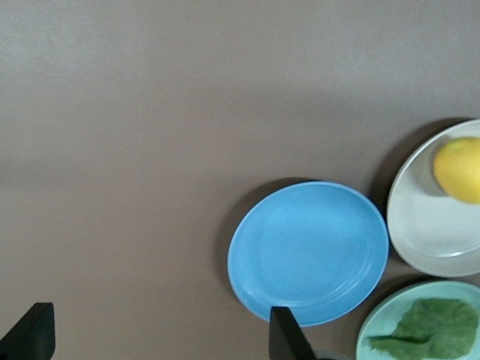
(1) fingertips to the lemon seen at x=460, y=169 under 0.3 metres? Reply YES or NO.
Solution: NO
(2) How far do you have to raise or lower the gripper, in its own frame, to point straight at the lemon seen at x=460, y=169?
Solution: 0.059 metres up
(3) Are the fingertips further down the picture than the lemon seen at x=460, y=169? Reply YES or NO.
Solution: YES
